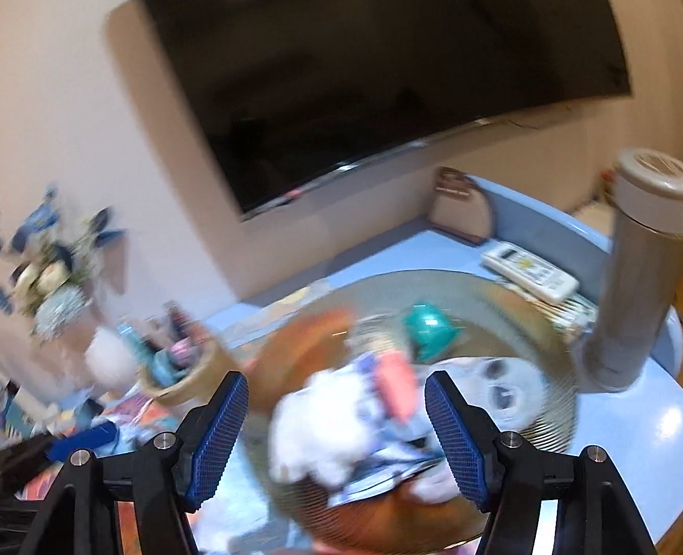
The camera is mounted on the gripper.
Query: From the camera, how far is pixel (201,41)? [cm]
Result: About 26.6cm.
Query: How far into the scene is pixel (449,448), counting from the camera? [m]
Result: About 0.082m.
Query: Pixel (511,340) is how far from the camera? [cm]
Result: About 28.4cm.
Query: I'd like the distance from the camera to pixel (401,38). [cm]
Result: About 32.4cm.
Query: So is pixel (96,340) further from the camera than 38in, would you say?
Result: No.
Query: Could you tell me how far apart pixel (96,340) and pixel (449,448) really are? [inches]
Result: About 20.9in.
